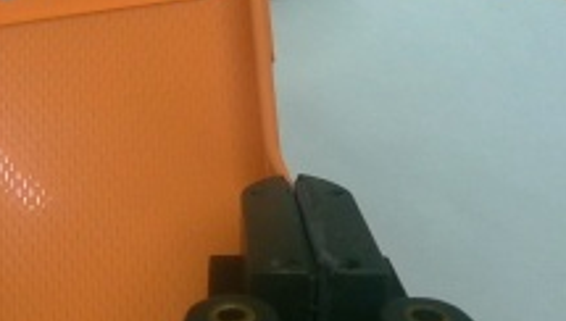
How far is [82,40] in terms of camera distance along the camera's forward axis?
0.383 feet

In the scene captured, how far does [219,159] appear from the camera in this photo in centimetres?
10.7

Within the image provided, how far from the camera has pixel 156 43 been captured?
0.117m

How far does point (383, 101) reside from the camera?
328 millimetres

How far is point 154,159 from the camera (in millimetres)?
107

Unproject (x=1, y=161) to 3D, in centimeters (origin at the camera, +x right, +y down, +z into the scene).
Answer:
(-5.4, 0.0, 10.6)

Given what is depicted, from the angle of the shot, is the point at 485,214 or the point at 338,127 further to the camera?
the point at 338,127

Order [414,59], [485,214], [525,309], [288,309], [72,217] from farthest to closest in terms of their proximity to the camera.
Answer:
1. [414,59]
2. [485,214]
3. [525,309]
4. [72,217]
5. [288,309]

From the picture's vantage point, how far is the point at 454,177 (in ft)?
0.965

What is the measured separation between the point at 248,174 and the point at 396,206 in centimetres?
18.8

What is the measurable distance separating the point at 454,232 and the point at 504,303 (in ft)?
0.128

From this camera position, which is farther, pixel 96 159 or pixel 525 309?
pixel 525 309

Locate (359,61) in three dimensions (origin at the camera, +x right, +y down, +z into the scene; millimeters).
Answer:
(45, -58, 349)

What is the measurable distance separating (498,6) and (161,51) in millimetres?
322

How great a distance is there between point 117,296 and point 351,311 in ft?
0.155

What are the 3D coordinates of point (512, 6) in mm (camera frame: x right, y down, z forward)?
(145, -98, 384)

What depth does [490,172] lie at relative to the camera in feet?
0.974

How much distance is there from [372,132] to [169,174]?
218 mm

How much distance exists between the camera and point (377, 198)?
0.284 metres

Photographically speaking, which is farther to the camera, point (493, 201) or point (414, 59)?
point (414, 59)

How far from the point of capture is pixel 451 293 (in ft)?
0.827

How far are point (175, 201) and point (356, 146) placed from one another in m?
0.211

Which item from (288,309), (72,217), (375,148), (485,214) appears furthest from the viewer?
(375,148)
